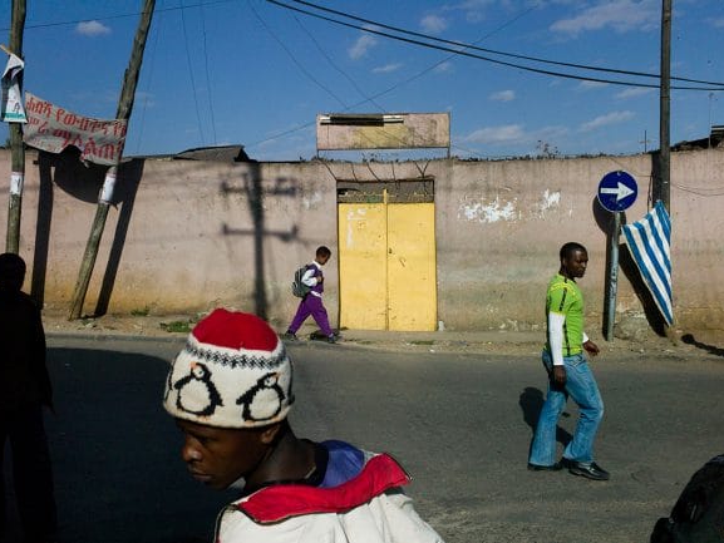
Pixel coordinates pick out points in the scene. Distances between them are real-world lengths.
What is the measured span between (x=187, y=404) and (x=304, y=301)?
31.8 ft

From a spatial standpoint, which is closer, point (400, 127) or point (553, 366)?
point (553, 366)

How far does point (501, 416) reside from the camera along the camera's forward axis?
7261mm

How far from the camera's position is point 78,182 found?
12.7 m

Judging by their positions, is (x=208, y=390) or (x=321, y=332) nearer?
(x=208, y=390)

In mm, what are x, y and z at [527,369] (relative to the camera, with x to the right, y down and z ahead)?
(2235, 1321, 9788)

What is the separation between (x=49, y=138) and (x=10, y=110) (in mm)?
970

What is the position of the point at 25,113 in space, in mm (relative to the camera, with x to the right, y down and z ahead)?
(-5344, -2513, 11423)

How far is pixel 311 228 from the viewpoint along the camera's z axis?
42.7ft

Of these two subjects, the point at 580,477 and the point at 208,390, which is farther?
the point at 580,477

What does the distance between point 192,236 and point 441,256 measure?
4.50m

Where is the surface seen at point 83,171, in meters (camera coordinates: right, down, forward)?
(-4.93, -1.78, 12.73)

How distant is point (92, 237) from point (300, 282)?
12.4 feet

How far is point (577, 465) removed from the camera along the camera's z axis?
5.55m

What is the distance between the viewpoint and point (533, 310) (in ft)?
42.3

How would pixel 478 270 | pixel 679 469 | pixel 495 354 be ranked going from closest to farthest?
pixel 679 469
pixel 495 354
pixel 478 270

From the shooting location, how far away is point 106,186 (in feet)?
39.6

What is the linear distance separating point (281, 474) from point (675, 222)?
12244mm

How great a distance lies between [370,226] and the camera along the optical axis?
1292cm

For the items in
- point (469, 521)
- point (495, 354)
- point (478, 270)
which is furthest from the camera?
point (478, 270)

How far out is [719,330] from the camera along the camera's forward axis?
12.4 metres

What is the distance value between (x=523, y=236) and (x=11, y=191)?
28.4ft

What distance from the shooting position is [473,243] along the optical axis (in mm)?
12965
